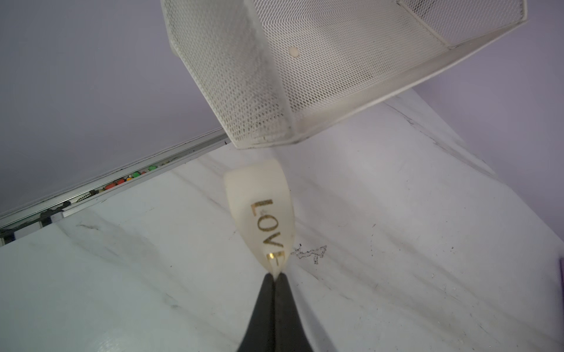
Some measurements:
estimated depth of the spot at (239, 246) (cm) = 22.9
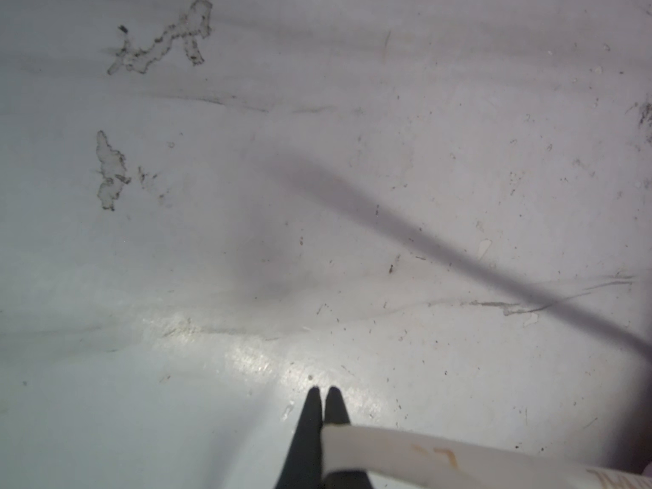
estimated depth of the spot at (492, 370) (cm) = 16.9
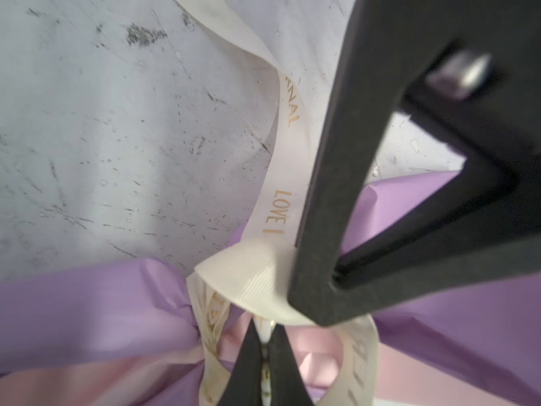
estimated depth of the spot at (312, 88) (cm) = 17.7
